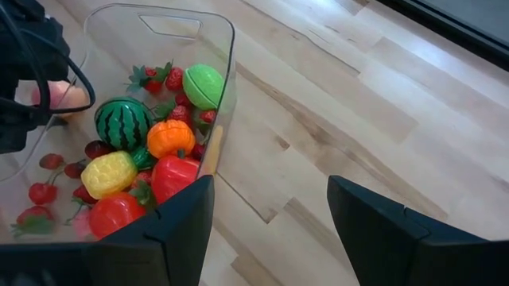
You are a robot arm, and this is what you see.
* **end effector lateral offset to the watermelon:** 15 cm left
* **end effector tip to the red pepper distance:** 17 cm
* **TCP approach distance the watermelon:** 18 cm
